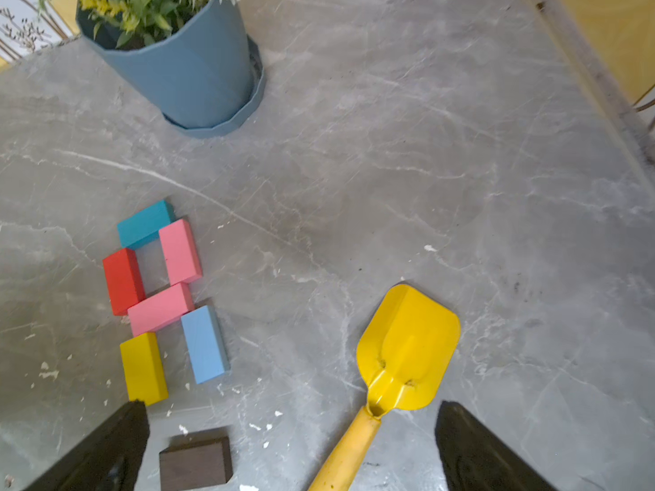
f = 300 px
1. How much lateral travel brings the tool tip in line with the light blue flat block near (x=204, y=343)? Report lengths in mm.
My estimate is 77 millimetres to the left.
2. fingers -> the dark brown wooden block near (x=195, y=459): lateral, vertical, depth? Report lengths in mm.
You'd move 78 millimetres to the left, 181 millimetres down and 92 millimetres forward.
3. I need to line up with the teal flat block near (x=145, y=224). How far sideways? Report lengths in mm.
It's 154 millimetres to the left.
4. Relative to the fingertips, is the yellow flat block near (x=145, y=367) or the yellow toy shovel near (x=406, y=347) nearer?
The yellow toy shovel is closer.
5. From the wrist camera, does the red flat block near (x=123, y=281) show up left or right of the gripper?
It's left for the red flat block near (x=123, y=281).
6. Does the pink flat block near (x=180, y=251) lie on the left-hand or right-hand side of the gripper?
Left for the pink flat block near (x=180, y=251).
